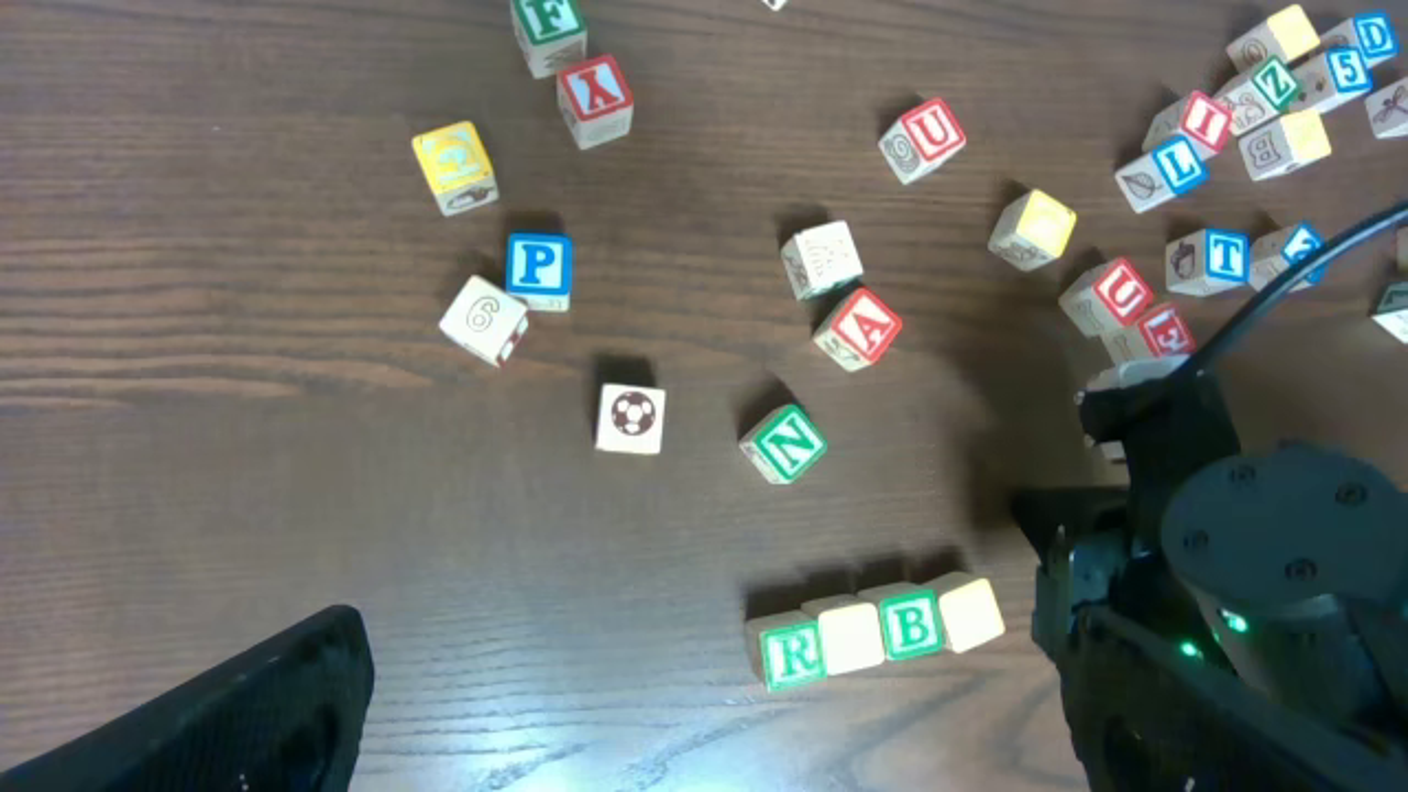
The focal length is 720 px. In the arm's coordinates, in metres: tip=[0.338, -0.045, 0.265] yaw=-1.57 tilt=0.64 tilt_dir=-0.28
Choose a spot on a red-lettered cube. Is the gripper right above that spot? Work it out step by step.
Red-lettered cube: at (863, 326)
Where the gripper would land: (597, 547)
Gap right in the image ≈ 0.130 m
Gap up in the image ≈ 0.112 m
Image right, in the arm's axes = (cos(yaw), sin(yaw)) = (cos(-1.57), sin(-1.57)) = (0.001, -1.000)
Image up, in the arm's axes = (-sin(yaw), cos(yaw)) = (1.000, 0.001)
Move = gap right · image right + gap up · image up = 0.130 · (0.001, -1.000) + 0.112 · (1.000, 0.001) = (0.112, -0.130) m
Target = tip + move = (0.338, -0.045) + (0.112, -0.130) = (0.450, -0.175) m
Length of the move = √(0.112² + (-0.130)²) = 0.172 m
Lined up (within 0.02 m)? 0.172 ≥ 0.02, so no
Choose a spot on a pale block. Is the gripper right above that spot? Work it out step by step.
Pale block: at (848, 617)
Where the gripper would land: (597, 547)
Gap right in the image ≈ 0.119 m
Gap up in the image ≈ -0.033 m
Image right, in the arm's axes = (cos(yaw), sin(yaw)) = (cos(-1.57), sin(-1.57)) = (0.001, -1.000)
Image up, in the arm's axes = (-sin(yaw), cos(yaw)) = (1.000, 0.001)
Move = gap right · image right + gap up · image up = 0.119 · (0.001, -1.000) + (-0.033) · (1.000, 0.001) = (-0.033, -0.119) m
Target = tip + move = (0.338, -0.045) + (-0.033, -0.119) = (0.305, -0.164) m
Length of the move = √((-0.033)² + (-0.119)²) = 0.123 m
Lined up (within 0.02 m)? 0.123 ≥ 0.02, so no
